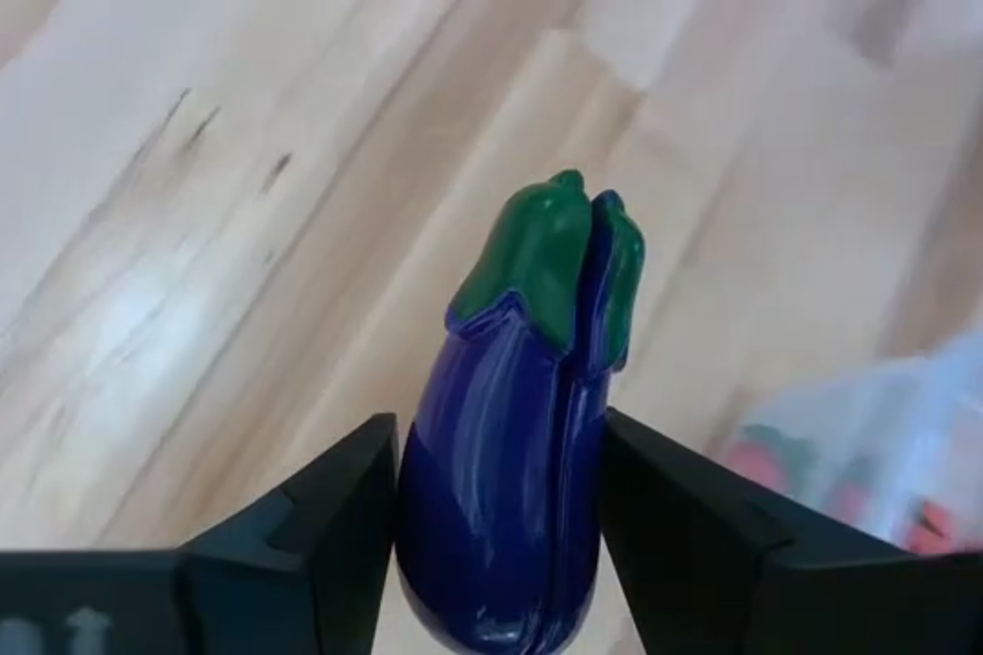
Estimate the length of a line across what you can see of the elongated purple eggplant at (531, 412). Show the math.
Actual span ~ 2.8 cm
Endpoints: (423, 396), (601, 423)
Apparent span = sqrt((601 - 423)**2 + (423 - 396)**2) = 180 px
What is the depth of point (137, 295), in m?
0.177
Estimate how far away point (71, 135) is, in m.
0.176
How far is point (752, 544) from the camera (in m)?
0.059
